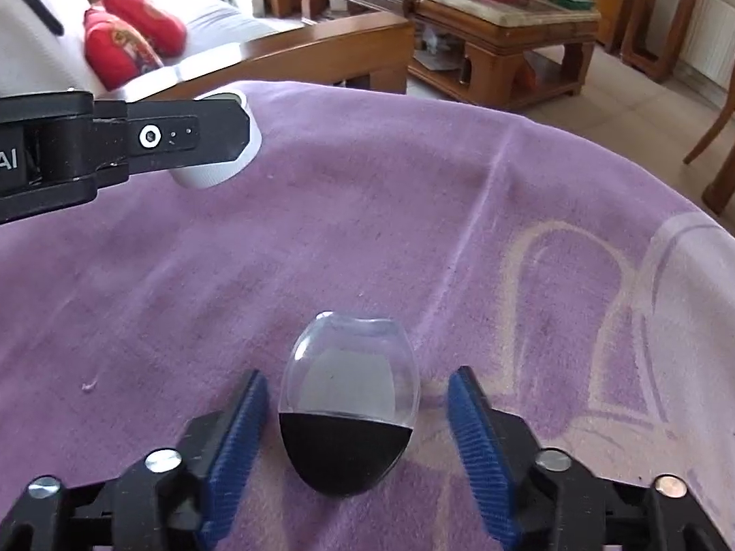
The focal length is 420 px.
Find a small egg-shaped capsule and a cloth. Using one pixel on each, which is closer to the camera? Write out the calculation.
Small egg-shaped capsule: pixel (346, 408), depth ≈ 10.9 cm
Cloth: pixel (588, 300), depth ≈ 13.6 cm
Depths: 10.9 < 13.6
Answer: small egg-shaped capsule
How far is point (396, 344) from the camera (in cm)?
12.1
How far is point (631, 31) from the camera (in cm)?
200.8
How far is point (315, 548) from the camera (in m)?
0.093
